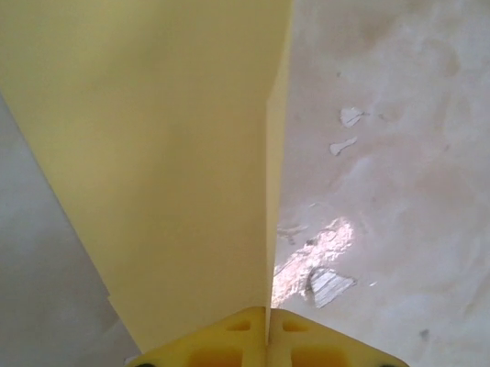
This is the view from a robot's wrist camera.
The horizontal and vertical correction to target the folded yellow paper near (x=160, y=138) is 3.1 cm to the left and 4.2 cm up.
The camera sees the folded yellow paper near (x=160, y=138) at a depth of 10.3 cm.
